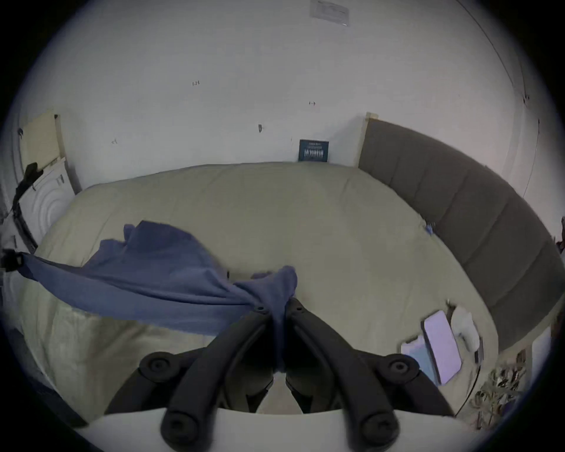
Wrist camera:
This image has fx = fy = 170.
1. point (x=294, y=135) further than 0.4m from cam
Yes.
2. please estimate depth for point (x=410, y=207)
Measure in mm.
Roughly 473mm from the viewpoint.
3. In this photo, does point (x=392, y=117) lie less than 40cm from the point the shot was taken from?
No.
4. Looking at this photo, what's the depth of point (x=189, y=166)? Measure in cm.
I'd estimate 82.7cm.
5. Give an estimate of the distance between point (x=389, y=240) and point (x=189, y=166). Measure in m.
Looks like 0.999m.
